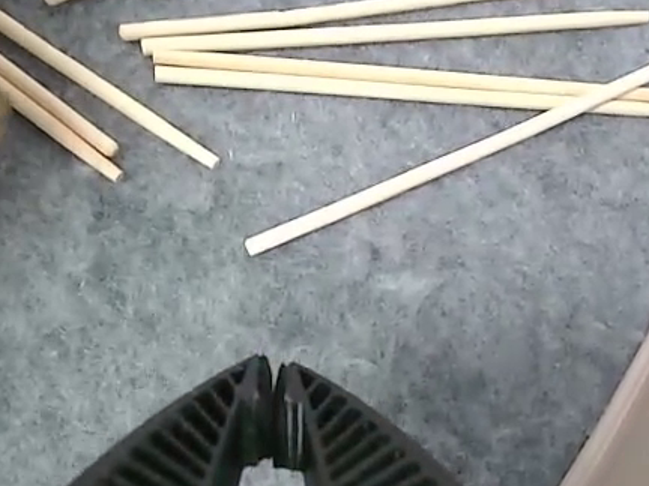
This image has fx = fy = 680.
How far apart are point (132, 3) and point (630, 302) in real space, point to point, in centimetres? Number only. 20.1
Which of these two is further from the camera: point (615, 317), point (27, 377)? point (615, 317)
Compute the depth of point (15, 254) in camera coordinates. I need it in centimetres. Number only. 20.9
